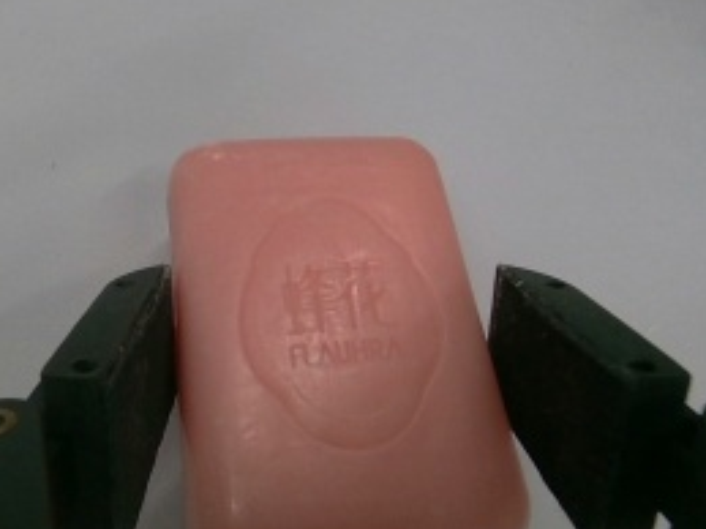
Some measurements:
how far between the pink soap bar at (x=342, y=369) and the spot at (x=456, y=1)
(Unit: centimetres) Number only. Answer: 14
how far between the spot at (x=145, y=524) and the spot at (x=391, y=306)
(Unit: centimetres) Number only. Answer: 6
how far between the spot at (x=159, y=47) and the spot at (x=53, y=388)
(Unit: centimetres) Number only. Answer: 11
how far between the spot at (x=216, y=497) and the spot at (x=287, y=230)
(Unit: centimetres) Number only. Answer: 4
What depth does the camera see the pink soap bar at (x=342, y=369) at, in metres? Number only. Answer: 0.08
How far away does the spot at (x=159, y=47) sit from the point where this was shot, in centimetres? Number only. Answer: 15
